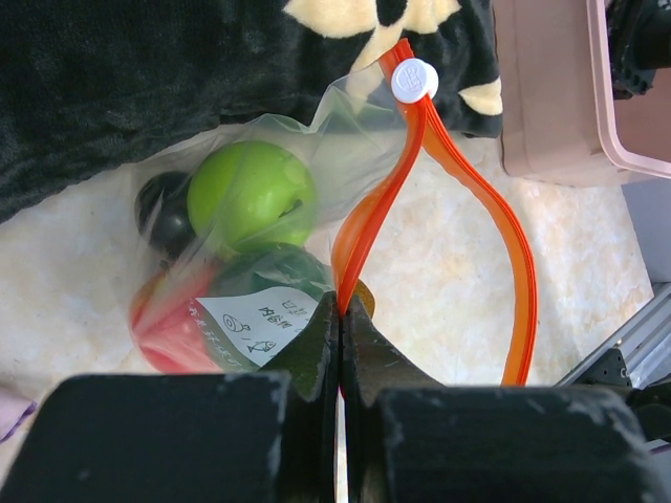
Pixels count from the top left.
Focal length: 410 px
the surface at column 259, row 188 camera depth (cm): 23
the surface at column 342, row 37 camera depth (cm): 26
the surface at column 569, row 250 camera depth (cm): 57
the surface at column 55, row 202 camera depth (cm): 29
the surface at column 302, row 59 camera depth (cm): 26
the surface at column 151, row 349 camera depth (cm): 23
